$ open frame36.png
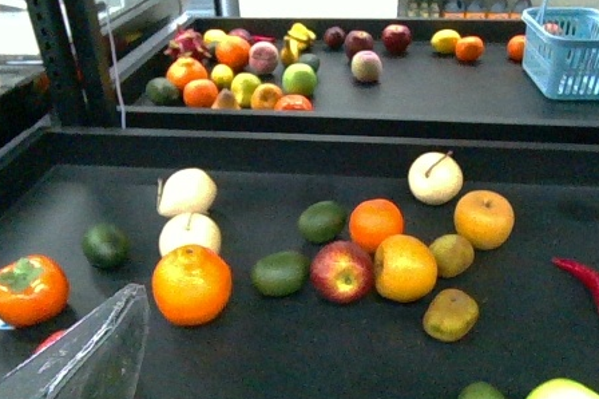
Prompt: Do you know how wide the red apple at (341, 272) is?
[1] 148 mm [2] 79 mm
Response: [2] 79 mm

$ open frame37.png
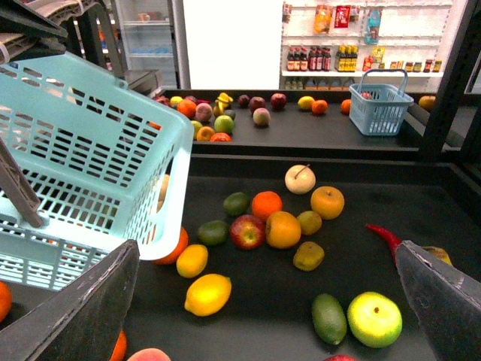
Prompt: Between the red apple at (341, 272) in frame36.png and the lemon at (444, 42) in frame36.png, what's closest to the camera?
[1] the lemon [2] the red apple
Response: [2] the red apple

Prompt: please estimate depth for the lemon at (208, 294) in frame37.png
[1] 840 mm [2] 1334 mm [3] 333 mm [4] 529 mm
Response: [4] 529 mm

